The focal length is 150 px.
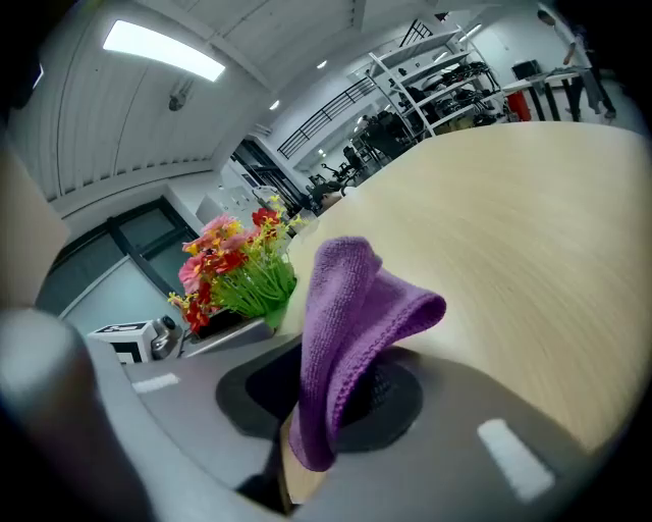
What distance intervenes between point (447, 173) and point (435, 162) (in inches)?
5.59

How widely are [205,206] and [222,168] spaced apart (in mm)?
1914

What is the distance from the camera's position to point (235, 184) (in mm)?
3067

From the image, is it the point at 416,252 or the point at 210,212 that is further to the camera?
the point at 210,212

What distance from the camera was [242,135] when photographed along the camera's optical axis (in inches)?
89.47

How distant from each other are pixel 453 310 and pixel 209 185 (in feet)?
11.405

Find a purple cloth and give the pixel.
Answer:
(351, 327)

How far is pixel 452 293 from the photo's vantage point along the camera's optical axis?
0.425 feet

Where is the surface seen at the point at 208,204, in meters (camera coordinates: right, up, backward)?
(-1.555, 0.722, -1.742)

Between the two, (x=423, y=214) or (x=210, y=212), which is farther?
(x=210, y=212)

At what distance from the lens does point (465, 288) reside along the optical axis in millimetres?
122

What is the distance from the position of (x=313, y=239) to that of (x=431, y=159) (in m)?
0.541

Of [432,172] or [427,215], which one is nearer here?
[427,215]

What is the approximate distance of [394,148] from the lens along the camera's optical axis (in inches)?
61.63

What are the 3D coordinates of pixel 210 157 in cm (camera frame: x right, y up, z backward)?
(-235.2, 209.0, -244.3)

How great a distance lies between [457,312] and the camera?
11.3 centimetres

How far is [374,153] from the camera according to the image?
14.982ft

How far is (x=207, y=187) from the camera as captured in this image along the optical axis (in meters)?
2.287
